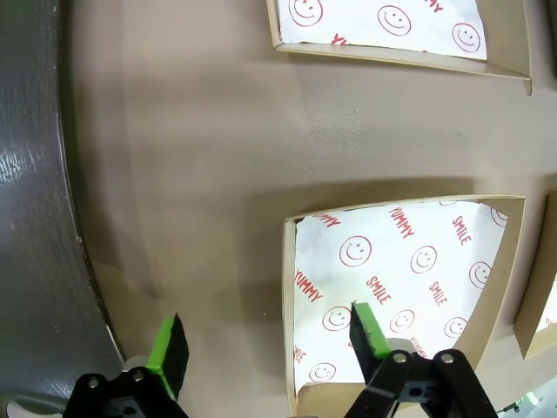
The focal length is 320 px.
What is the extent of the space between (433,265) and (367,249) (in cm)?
5.0

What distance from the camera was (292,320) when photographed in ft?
0.559

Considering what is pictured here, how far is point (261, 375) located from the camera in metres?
0.188

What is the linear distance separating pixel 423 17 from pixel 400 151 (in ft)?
0.239

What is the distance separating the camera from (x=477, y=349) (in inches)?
6.78

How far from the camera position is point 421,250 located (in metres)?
0.171

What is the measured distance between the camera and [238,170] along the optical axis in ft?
0.481

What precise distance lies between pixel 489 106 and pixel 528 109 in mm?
42

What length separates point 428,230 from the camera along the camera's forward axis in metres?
0.167

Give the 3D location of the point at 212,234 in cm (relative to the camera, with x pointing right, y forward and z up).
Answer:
(-3.0, 15.5, -1.0)

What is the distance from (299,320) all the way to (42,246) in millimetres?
154

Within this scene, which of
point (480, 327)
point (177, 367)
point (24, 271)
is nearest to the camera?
point (177, 367)

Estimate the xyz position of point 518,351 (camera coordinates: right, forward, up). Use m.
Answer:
(0.247, 0.227, -0.137)

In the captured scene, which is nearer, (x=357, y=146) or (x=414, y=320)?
(x=357, y=146)

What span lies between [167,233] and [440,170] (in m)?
0.151

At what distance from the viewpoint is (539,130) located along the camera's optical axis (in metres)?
0.157

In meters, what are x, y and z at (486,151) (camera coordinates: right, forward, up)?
(0.129, 0.158, 0.038)

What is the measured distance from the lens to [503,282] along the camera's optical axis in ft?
0.507

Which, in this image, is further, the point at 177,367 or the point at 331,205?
the point at 331,205

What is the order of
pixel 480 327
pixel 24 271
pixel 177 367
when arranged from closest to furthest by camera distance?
pixel 177 367 < pixel 24 271 < pixel 480 327

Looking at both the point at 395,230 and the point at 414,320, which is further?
the point at 414,320

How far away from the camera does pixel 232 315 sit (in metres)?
0.171

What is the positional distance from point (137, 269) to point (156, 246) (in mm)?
18
